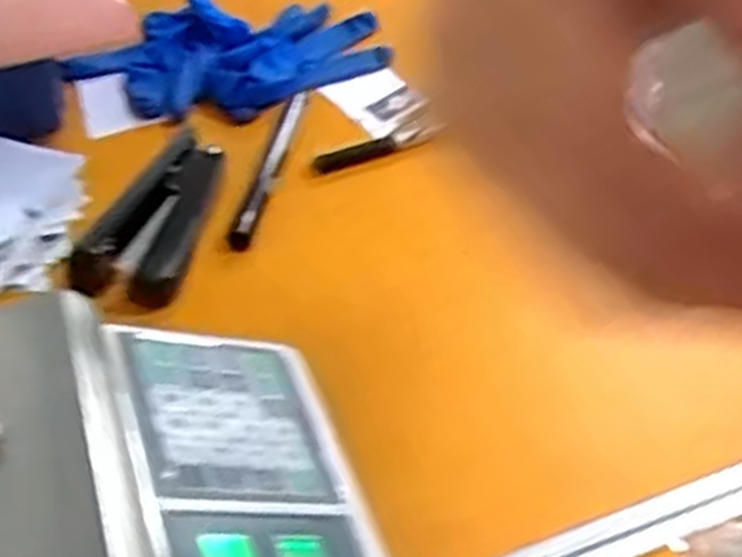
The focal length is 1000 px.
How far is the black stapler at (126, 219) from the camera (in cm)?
60.8
